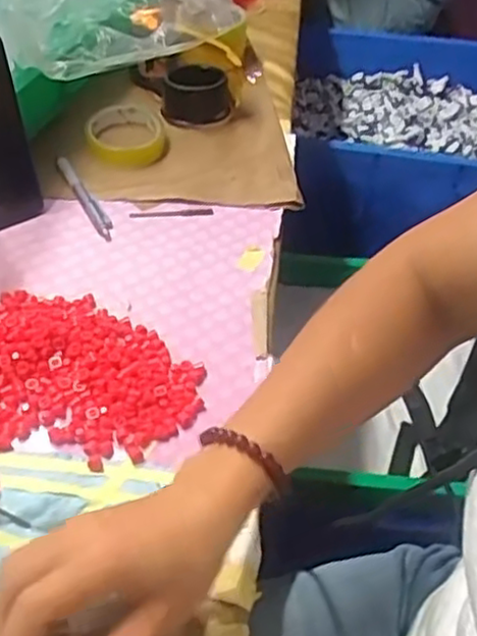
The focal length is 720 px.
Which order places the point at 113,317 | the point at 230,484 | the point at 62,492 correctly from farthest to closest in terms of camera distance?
the point at 113,317, the point at 62,492, the point at 230,484

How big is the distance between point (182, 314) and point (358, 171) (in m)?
0.69

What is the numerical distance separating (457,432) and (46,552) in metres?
0.62

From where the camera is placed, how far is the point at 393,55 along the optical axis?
5.156ft

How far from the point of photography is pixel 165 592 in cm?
33.0

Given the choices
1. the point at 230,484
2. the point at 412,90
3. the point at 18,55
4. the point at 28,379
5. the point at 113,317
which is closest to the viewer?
the point at 230,484

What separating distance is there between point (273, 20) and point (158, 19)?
0.919ft

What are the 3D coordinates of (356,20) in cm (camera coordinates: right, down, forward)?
(25.6, -65.1, 159.1)

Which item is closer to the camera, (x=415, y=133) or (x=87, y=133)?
(x=87, y=133)

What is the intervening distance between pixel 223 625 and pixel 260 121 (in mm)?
578

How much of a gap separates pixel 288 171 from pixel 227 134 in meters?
0.11

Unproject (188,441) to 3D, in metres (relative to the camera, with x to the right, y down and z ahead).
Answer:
(-0.035, 0.086, 0.501)

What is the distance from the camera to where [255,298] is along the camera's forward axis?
24.18 inches

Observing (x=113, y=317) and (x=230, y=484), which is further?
(x=113, y=317)

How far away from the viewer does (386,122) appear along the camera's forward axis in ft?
4.57

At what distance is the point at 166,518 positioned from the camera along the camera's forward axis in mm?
347

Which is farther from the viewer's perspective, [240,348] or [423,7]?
[423,7]

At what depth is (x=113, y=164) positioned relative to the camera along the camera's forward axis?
0.74m

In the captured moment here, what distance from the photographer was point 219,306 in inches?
23.71

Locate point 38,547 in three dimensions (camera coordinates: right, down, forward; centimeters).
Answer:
(-9.6, 11.0, 34.1)

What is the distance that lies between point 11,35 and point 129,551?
21.01 inches

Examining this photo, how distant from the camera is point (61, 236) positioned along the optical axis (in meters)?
0.66

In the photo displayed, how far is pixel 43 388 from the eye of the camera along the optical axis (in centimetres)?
51.7
